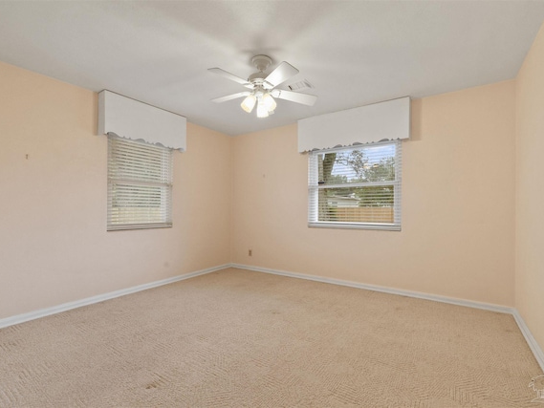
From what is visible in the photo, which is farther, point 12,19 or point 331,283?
point 331,283

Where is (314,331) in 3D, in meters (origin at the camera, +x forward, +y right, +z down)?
(2.84, 0.38, 1.15)

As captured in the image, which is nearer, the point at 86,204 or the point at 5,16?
the point at 5,16

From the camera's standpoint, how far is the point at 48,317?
3.18 m

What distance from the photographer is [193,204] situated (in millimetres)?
4900

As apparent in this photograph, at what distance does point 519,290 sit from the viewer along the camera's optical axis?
119 inches

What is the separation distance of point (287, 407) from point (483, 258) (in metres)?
2.74

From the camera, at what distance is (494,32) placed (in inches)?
96.5

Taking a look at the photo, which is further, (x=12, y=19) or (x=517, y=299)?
(x=517, y=299)

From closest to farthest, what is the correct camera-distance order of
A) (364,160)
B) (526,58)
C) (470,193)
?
1. (526,58)
2. (470,193)
3. (364,160)

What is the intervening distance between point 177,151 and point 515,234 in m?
4.28

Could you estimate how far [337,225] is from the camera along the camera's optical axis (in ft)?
14.4

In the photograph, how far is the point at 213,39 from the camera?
2.59 metres

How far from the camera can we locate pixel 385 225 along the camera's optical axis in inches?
158

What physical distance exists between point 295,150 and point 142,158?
2178mm

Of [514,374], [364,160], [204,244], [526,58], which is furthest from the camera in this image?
[204,244]

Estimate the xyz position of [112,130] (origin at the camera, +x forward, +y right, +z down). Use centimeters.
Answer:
(367, -185, -85)

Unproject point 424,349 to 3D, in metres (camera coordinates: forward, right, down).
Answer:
(2.50, 1.23, 1.16)

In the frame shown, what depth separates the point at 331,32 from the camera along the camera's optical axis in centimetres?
247

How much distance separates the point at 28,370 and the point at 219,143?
3892 mm

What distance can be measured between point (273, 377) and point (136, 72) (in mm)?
3029

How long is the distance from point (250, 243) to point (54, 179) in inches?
116

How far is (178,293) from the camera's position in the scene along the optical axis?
396cm
